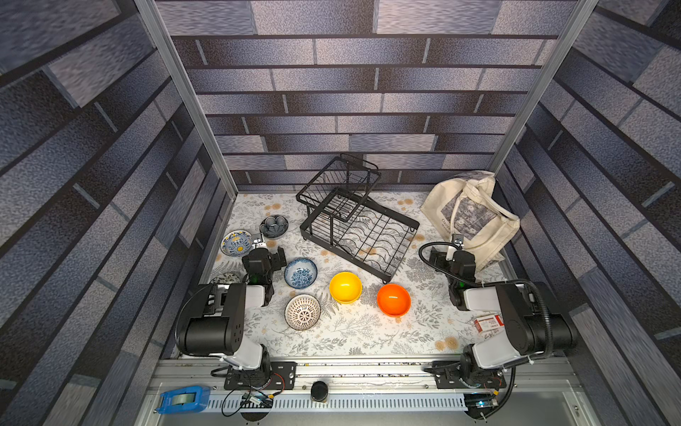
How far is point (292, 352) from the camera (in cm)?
80.0
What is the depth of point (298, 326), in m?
0.82
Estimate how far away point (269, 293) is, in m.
0.73
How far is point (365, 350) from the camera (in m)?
0.80
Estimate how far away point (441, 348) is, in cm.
80.3
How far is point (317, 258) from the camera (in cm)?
101.5
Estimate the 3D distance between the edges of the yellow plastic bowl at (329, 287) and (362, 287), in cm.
11.5
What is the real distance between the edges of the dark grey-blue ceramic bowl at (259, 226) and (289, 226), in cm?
12.3
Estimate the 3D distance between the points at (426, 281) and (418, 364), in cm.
27.9
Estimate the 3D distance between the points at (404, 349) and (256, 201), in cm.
86.6
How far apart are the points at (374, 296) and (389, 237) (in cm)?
26.5
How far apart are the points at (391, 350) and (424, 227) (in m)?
0.52
